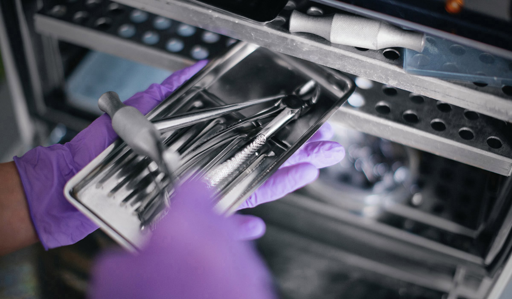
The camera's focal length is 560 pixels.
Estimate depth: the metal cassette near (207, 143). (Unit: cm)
36.4 centimetres.
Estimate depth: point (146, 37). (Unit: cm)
40.9 centimetres.
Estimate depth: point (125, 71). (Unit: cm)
53.3 centimetres.
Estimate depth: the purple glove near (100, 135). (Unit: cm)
37.9 centimetres.
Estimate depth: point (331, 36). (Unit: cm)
31.8 centimetres.
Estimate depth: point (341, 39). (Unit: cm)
31.7 centimetres.
